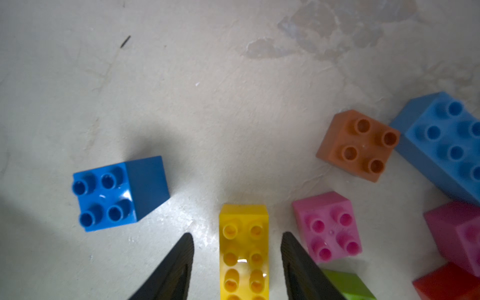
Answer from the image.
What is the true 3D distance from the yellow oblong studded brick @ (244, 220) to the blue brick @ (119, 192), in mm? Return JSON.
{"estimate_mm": 74}

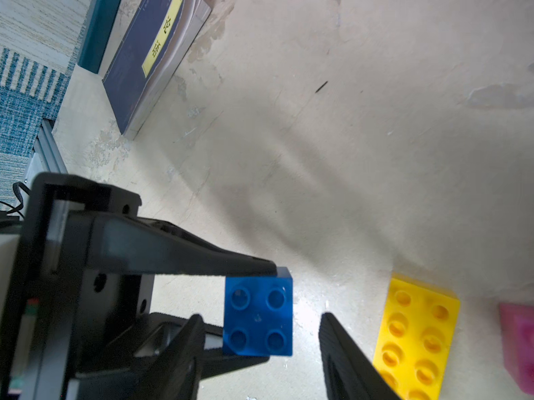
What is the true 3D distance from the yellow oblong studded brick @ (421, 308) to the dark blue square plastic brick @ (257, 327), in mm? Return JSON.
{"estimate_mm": 90}

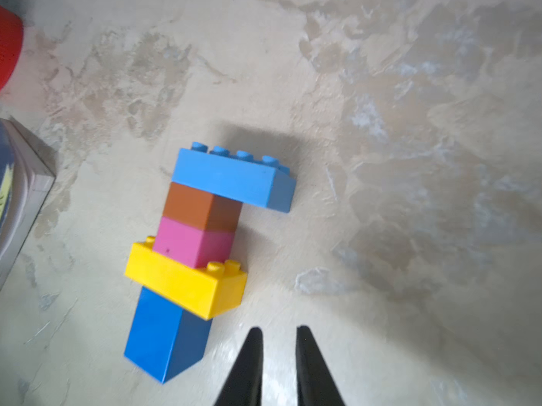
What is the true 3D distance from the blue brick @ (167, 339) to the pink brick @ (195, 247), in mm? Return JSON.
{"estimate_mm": 48}

